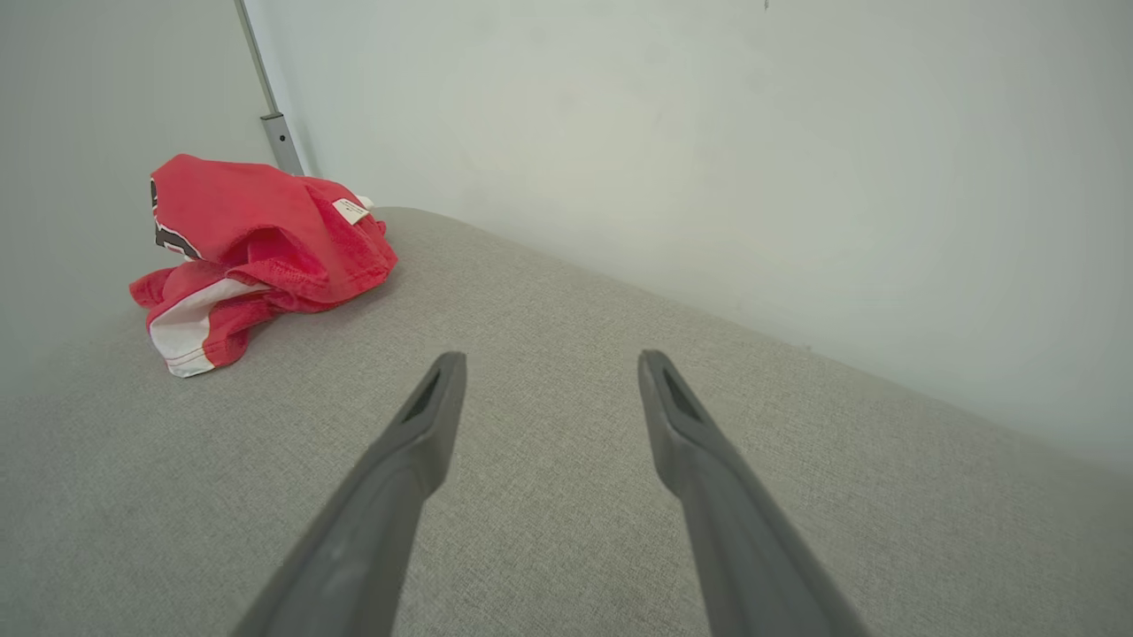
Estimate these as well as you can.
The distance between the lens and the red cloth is 30.6 centimetres.
